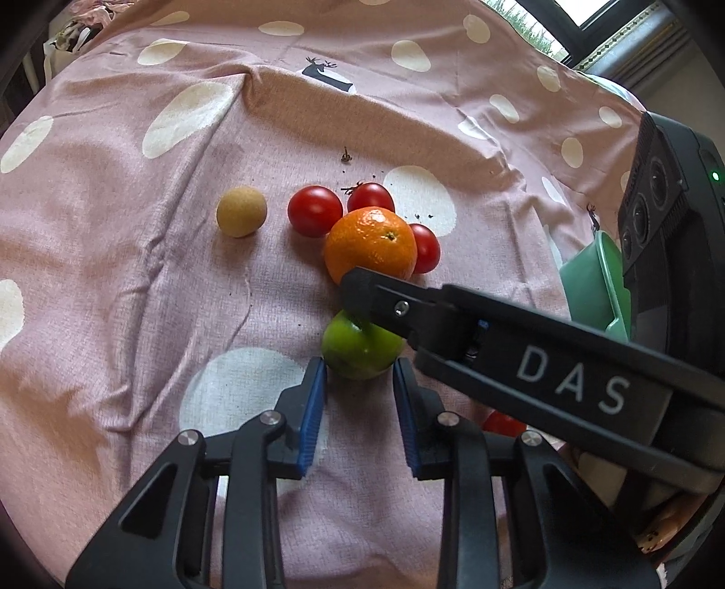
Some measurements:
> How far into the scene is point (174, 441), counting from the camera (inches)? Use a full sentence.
The depth of point (174, 441) is 2.4 inches.
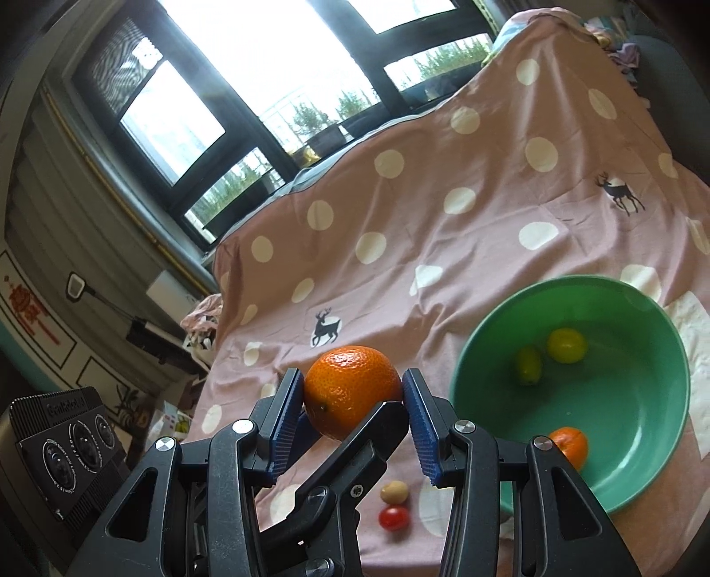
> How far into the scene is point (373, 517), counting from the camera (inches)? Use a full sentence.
The depth of point (373, 517) is 8.4 inches.
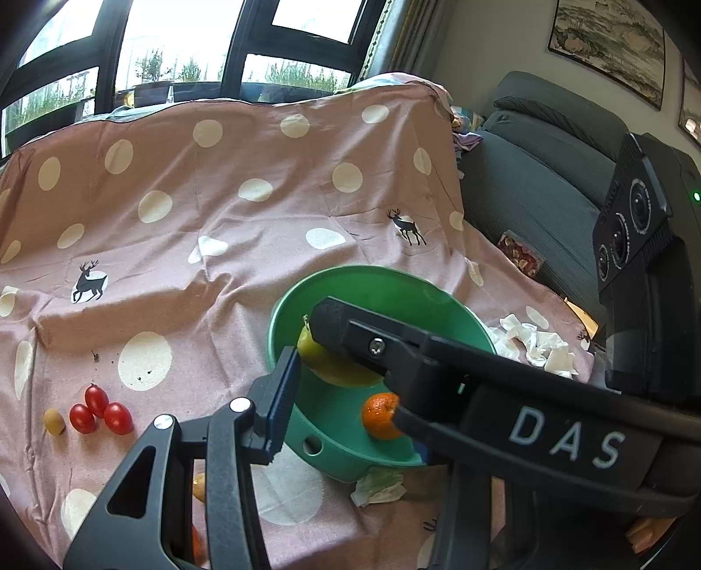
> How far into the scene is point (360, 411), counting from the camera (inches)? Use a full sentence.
The depth of point (360, 411) is 9.1 inches.
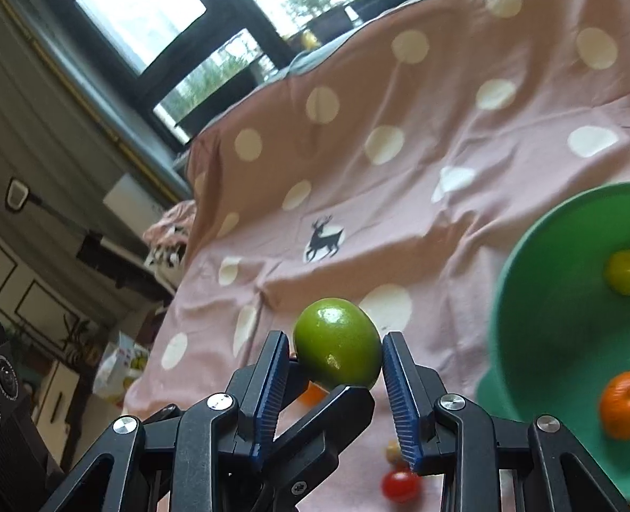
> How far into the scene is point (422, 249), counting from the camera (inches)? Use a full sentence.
The depth of point (422, 249) is 12.4 inches.
